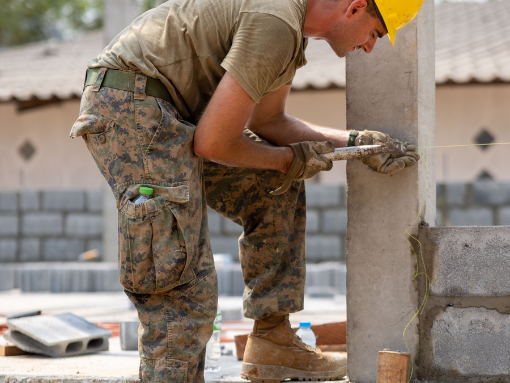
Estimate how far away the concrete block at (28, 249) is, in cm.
906.2
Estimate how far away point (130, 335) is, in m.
3.79
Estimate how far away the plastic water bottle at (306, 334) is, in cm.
344.1
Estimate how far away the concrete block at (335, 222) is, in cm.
837.5
